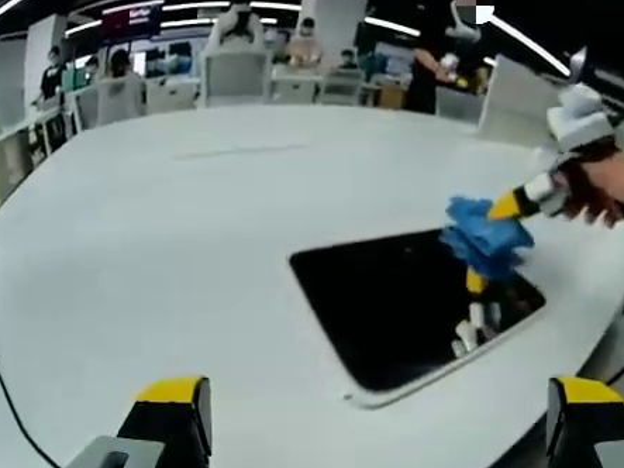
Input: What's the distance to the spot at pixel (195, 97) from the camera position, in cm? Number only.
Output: 234.5
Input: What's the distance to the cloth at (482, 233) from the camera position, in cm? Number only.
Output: 29.2
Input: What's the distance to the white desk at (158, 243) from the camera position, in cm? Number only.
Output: 29.8
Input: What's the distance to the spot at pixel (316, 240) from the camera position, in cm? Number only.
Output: 31.9
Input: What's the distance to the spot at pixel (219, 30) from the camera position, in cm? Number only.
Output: 185.8
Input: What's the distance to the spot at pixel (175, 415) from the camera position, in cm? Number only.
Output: 7.7
